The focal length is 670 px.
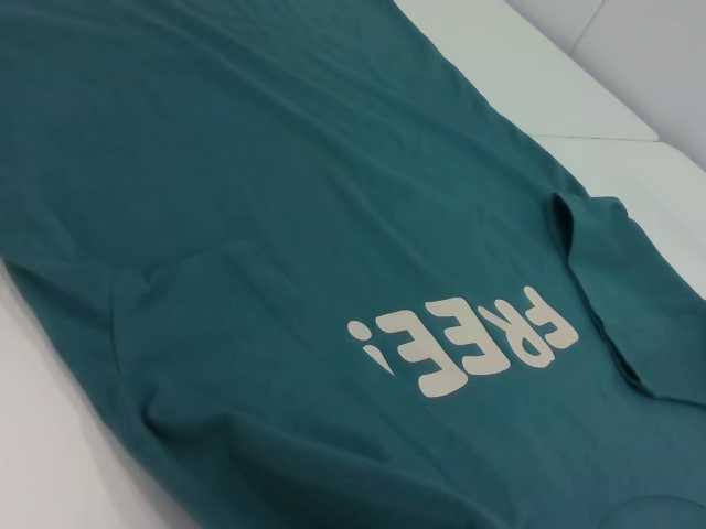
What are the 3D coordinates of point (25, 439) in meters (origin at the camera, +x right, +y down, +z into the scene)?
(-0.111, 0.059, 0.235)

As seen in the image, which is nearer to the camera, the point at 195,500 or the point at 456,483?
the point at 195,500

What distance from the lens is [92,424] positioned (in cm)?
24.9

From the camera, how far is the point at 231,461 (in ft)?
0.825

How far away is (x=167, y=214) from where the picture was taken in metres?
0.346

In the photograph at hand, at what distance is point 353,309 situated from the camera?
0.354 metres

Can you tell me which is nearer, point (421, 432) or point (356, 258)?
point (421, 432)

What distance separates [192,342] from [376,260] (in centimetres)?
13.8

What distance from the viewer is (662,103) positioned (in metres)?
0.874

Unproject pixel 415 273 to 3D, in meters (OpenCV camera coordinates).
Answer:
(0.041, 0.003, 0.402)

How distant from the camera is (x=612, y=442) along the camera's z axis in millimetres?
367

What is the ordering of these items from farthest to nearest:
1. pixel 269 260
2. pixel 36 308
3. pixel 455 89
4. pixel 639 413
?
pixel 455 89 > pixel 639 413 > pixel 269 260 > pixel 36 308

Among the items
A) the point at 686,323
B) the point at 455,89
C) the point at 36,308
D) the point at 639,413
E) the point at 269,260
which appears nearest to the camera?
the point at 36,308

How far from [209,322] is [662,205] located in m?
0.535

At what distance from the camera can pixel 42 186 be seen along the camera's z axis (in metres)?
0.323

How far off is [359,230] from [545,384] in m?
0.139

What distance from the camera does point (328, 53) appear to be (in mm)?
585

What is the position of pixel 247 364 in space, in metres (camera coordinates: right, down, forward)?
(-0.043, 0.042, 0.295)

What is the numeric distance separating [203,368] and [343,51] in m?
0.401

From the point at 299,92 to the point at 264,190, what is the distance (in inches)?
5.58

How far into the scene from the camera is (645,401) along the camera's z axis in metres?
0.410

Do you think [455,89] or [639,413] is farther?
[455,89]

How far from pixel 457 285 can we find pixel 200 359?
0.183 meters
